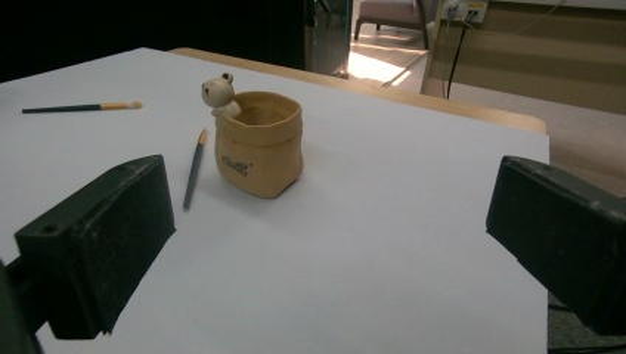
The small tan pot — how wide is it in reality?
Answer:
77mm.
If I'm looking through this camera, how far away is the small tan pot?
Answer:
276mm.
